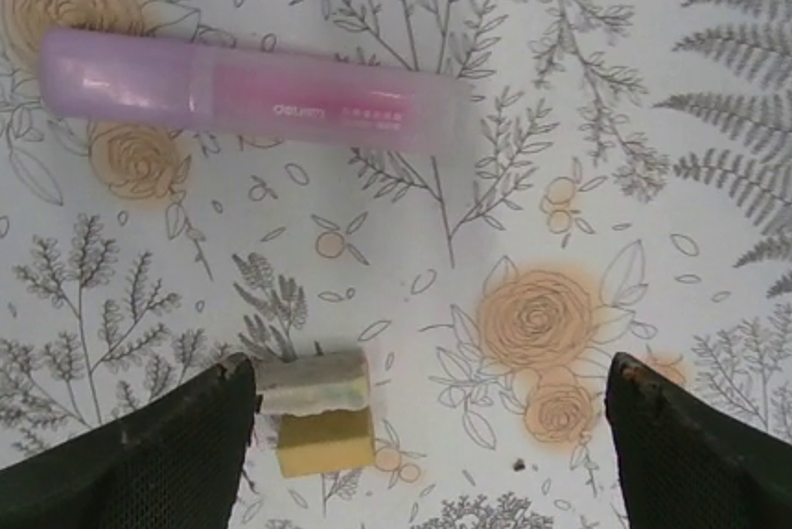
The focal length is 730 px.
The physical width of the fat pink marker at pixel (96,76) comes out to 23 mm.
The true length of the fat pink marker at pixel (96,76), not its pixel size, is 114 mm.
Relative to the camera, the tiny yellowish-brown block at pixel (330,441) sits at a depth of 245 mm.
A straight line from the tiny yellowish-brown block at pixel (330,441) to the fat pink marker at pixel (96,76) would be 133 mm long.
